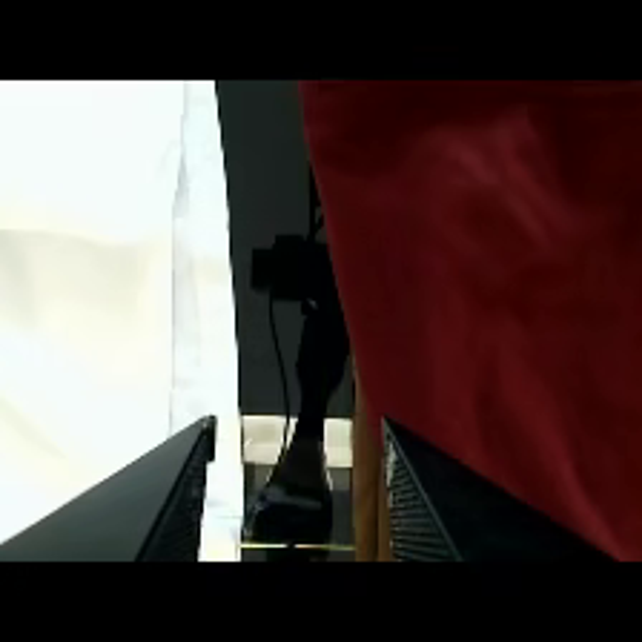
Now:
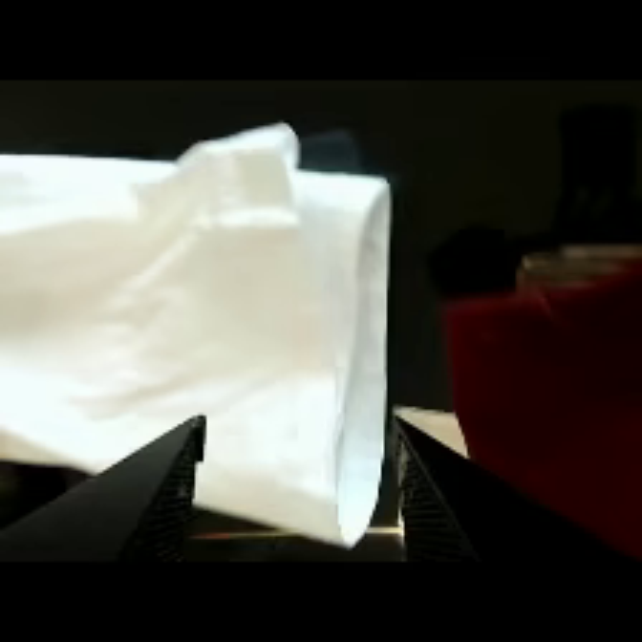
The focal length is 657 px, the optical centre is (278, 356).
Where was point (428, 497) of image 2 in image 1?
on the gripper
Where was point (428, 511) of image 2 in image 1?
on the gripper
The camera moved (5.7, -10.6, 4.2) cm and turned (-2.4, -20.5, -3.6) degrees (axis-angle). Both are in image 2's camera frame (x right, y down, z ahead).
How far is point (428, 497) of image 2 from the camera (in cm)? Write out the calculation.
Match in image 1: it moves with the camera, so can't triangulate
Depth by eye: about 13.5 cm
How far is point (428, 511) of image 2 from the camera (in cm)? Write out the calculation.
Match in image 1: it moves with the camera, so can't triangulate
Depth by eye: about 13.6 cm
